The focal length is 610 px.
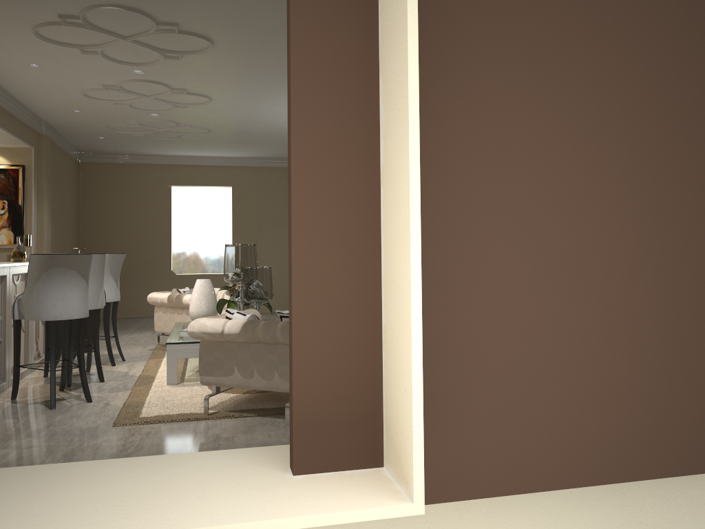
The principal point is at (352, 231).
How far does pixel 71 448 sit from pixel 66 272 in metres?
1.21

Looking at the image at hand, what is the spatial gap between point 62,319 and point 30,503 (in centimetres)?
324

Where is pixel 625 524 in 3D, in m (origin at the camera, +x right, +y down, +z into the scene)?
(0.52, 0.56, 1.16)

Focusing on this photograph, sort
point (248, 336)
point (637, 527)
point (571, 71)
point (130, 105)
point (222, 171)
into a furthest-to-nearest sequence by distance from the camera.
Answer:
point (222, 171) → point (130, 105) → point (248, 336) → point (637, 527) → point (571, 71)

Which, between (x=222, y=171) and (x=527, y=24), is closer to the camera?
(x=527, y=24)

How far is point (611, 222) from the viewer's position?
1026 mm

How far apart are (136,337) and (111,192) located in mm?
3033

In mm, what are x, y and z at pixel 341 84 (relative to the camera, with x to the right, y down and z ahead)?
(-16, -224, 925)

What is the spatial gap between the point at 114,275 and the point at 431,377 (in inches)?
185

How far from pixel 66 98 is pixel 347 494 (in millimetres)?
5732

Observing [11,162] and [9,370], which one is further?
[11,162]

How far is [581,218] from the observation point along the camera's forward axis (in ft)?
3.32

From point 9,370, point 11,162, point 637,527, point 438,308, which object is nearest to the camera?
point 438,308

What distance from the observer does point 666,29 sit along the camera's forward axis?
106 centimetres

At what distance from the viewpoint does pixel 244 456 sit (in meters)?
0.98

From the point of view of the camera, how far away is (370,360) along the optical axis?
921mm

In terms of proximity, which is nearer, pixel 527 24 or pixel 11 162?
pixel 527 24

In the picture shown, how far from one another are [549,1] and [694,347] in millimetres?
641

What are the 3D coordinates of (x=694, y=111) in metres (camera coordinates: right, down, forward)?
(0.60, -0.21, 1.07)

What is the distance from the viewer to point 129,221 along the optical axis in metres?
8.98

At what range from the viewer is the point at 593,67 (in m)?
1.03

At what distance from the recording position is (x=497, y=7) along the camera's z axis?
39.0 inches

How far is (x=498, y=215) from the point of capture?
0.98 meters
